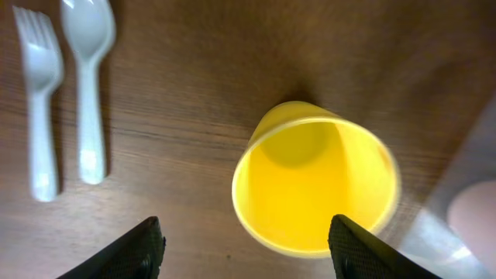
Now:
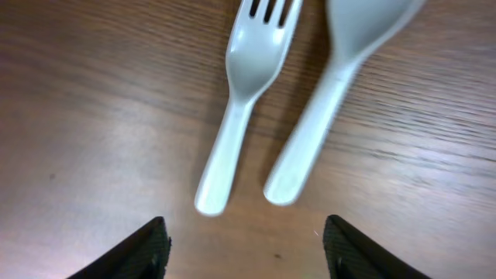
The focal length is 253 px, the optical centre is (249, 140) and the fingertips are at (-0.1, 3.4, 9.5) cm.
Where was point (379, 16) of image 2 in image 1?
[93, 36]
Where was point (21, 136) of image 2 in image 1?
out of view
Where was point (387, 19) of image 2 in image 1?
[101, 35]
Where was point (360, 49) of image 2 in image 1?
[91, 55]
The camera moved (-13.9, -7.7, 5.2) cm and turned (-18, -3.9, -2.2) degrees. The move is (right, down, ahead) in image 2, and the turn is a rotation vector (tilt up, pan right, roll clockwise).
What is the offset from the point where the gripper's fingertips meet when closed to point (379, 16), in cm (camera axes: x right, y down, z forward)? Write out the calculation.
Match in image 1: (93, 36)
Lens distortion: small
Corrected for the turn = (93, 36) rotated by (18, 3.9, 2.2) degrees = (93, -74)
Disparity in x = 93 − 379 = -286 px
Pixels from centre = 93 − 249 = -156 px
Depth = (focal length × move right − pixels from centre × move ahead) ÷ disparity = (253 × (-13.9) − (-156) × 5.2) ÷ (-286) = (-3516.7 − (-811.2)) ÷ (-286) = -2705.5 ÷ (-286) = 9.5 cm
Right of the camera = (x − centre x) × depth ÷ focal length = (379 − 249) × 9.5 ÷ 253 = 4.9 cm
Down from the camera = (y − centre y) × depth ÷ focal length = (16 − 140) × 9.5 ÷ 253 = -4.7 cm
Offset = (right, down, depth) − fingertips = (4.9, -4.7, 9.5) − (-0.1, 3.4, 9.5) = (5.0, -8.1, 0.0) cm
If I closed now, would that point be between the fingertips? no
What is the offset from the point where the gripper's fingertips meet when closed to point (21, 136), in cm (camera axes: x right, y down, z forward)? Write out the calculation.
Match in image 1: out of view, so can't triangulate
Estimated depth ≈ 16.8 cm
Right of the camera ≈ -15.4 cm
Down from the camera ≈ -0.2 cm
Offset = (right, down, depth) − fingertips = (-15.4, -0.2, 16.8) − (-0.1, 3.4, 9.5) = (-15.3, -3.6, 7.3) cm
If I closed now, would that point be between the fingertips? no
